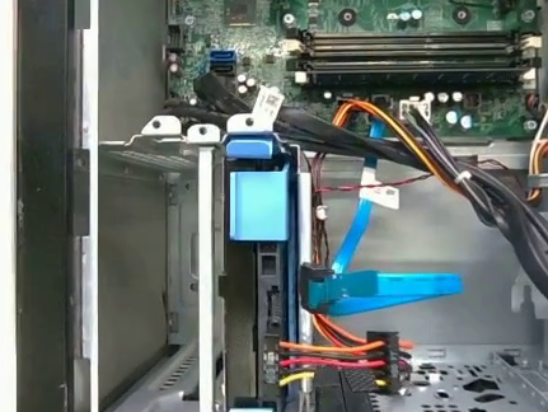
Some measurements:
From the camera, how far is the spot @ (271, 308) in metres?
0.199 meters
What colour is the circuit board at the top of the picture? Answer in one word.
Green
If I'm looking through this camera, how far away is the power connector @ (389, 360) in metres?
0.198 meters
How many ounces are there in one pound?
16 ounces
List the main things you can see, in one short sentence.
There is a circuit board with memory slots, a blue flat cable, bundled black wires, orange, red and yellow wires, and a metal frame.
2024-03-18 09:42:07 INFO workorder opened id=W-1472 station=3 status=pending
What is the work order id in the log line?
W-1472
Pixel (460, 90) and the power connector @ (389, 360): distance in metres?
0.198 meters
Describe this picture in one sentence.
It shows the inside of an open computer case, with a circuit board along the top and cables running across a metal bay below.
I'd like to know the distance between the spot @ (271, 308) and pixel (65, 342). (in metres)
0.075 meters
